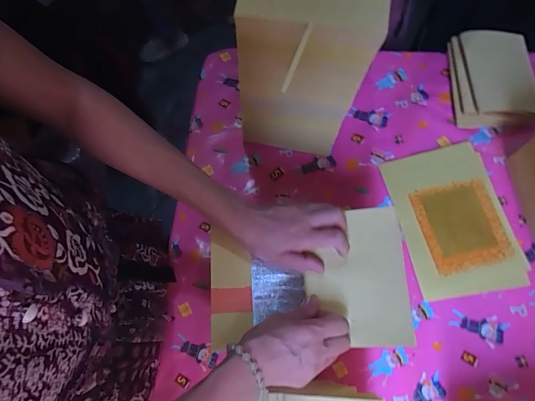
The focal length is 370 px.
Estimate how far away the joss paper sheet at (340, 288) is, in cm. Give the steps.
Endpoints: (210, 279), (405, 279)
Physical size ≈ 23.8 cm
Size in the image = 405 - 210 = 195 px
Distance from the camera = focal length · physical size / size in the image = 370 · 23.8 / 195 = 45.2 cm
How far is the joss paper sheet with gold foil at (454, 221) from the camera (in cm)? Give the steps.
Endpoints: (432, 149), (481, 292)
Physical size ≈ 24.8 cm
Size in the image = √((481 - 432)² + (292 - 149)²) = 151 px
Distance from the camera = focal length · physical size / size in the image = 370 · 24.8 / 151 = 60.8 cm
